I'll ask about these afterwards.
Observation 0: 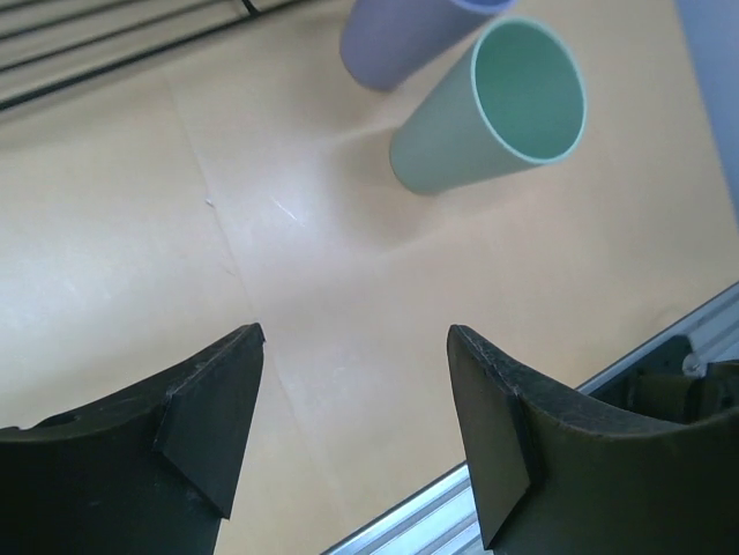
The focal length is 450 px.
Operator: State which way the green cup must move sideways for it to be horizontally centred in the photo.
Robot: left
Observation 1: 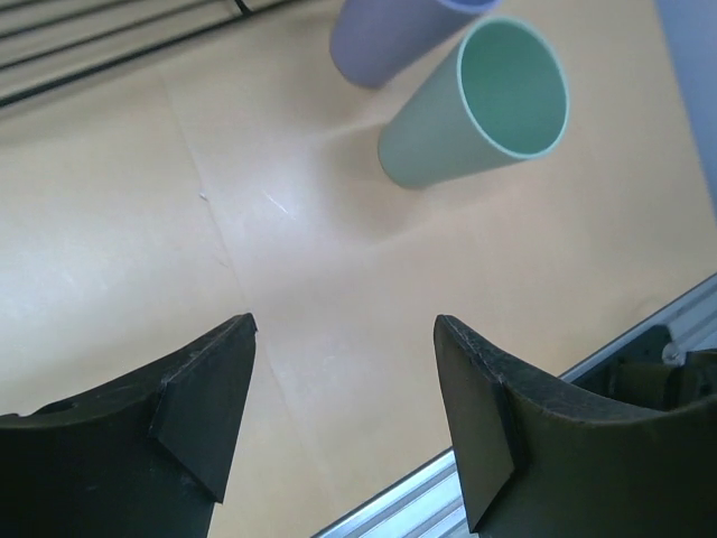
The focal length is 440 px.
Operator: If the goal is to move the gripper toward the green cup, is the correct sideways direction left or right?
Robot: right
